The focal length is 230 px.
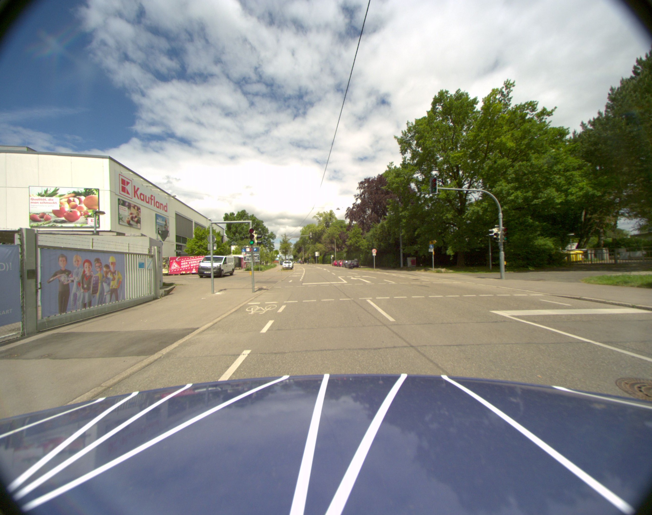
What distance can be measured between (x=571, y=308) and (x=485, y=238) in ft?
74.6

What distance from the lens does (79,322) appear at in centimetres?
638

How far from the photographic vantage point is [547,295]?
954cm

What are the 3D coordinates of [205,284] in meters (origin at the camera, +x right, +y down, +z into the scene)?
(-8.13, 1.62, 15.24)

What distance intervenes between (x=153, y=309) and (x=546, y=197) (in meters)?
24.7

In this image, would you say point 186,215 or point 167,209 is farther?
point 186,215

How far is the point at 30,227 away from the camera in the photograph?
66.1ft

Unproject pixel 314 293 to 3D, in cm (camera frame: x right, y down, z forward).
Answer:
(-65, 167, 1138)

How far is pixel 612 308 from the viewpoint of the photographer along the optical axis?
711 cm

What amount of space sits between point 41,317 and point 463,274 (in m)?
23.3

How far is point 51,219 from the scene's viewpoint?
20377mm

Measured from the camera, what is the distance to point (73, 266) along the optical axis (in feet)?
20.7

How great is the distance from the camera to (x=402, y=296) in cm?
994

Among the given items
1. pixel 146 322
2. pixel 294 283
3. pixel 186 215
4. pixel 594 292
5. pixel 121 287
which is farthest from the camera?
pixel 186 215

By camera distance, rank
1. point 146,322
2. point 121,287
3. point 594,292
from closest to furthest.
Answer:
point 146,322, point 121,287, point 594,292

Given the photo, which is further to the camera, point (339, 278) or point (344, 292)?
point (339, 278)

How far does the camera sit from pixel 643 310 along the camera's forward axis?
21.3 ft

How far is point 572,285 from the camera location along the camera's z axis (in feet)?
36.4

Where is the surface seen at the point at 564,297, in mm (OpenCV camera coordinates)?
(9240, 1445, 8915)

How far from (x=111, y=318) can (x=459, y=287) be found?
15.3m

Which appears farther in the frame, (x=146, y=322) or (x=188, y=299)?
(x=188, y=299)

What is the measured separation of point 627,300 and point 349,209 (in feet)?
155

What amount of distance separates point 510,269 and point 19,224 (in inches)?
1745
